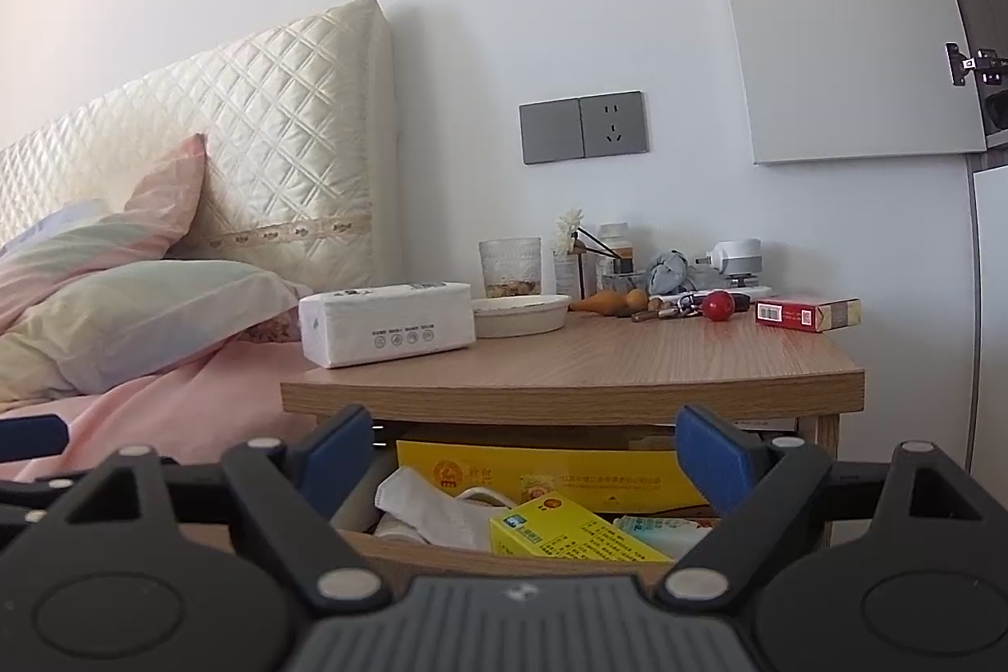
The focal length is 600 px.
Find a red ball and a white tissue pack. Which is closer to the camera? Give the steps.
Red ball: pixel (716, 305), depth ~ 53.8 cm
White tissue pack: pixel (384, 323), depth ~ 46.6 cm
Comparison: 46.6 < 53.8
Answer: white tissue pack
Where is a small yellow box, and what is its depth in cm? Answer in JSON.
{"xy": [547, 525], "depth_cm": 32.2}
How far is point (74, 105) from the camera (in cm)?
108.2
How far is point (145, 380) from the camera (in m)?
0.45
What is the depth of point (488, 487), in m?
0.41
